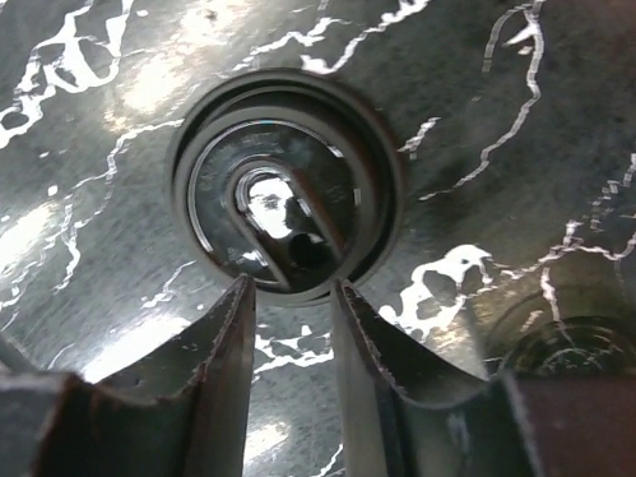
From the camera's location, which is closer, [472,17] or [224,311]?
[224,311]

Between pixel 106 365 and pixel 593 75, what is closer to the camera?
pixel 593 75

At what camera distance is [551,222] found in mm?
176

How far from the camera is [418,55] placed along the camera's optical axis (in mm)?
163

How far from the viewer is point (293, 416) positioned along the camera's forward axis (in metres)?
0.227

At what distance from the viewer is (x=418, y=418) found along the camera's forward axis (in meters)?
0.046

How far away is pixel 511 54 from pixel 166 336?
17.6 cm

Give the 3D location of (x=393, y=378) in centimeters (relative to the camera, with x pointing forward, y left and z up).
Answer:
(7.8, -1.2, -2.1)

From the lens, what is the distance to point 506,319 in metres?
0.193

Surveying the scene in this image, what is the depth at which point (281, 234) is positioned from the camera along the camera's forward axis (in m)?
0.191

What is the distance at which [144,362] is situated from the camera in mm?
86

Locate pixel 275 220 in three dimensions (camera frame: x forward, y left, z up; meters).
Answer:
(0.190, 0.016, 0.007)

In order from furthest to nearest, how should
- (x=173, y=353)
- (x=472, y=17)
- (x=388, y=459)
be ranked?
(x=472, y=17) → (x=173, y=353) → (x=388, y=459)

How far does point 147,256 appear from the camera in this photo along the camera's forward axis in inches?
8.18

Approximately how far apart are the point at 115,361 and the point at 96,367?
1.2cm

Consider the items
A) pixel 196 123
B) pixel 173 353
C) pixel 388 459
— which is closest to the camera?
pixel 388 459

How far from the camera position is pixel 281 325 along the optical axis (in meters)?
0.210

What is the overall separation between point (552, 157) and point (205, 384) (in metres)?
0.142

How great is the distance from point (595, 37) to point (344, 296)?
0.368ft

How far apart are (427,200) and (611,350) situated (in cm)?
8.3

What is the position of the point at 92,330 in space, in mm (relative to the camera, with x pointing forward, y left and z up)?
(228, 105, -43)

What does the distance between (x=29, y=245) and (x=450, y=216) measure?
17.9cm

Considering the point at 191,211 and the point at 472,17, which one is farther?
the point at 191,211
